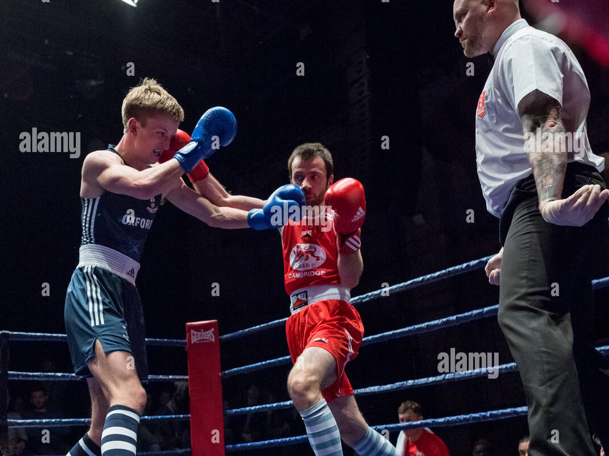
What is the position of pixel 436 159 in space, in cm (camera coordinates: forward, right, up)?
(769, 153, 80)

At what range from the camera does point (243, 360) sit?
8.28 m

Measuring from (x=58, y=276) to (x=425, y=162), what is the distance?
4457mm

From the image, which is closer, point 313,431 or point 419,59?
point 313,431

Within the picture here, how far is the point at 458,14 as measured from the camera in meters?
1.92

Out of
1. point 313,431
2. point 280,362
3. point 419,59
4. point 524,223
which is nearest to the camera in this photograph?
point 524,223

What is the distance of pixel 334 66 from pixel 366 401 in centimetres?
324

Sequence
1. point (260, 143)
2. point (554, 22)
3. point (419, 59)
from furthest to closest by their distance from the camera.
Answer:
point (260, 143) > point (419, 59) > point (554, 22)

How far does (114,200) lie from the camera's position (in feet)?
7.42

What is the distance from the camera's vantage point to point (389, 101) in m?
5.37

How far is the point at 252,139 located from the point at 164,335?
259cm

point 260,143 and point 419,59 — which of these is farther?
point 260,143

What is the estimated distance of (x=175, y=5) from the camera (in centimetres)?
589

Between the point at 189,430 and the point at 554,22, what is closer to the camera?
the point at 554,22

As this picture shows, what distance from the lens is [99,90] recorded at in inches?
245

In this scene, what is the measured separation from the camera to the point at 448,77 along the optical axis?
743 cm

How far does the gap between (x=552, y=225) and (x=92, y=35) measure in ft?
16.7

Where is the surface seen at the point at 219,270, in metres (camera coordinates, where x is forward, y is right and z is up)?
(8.80, -1.13, -0.57)

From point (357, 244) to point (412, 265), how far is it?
5365mm

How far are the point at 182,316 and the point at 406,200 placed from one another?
11.8ft

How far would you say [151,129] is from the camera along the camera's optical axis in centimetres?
235

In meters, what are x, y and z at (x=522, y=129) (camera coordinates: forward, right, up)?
(1.72, 0.56, 0.25)

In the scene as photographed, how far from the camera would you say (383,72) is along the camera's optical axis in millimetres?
5342
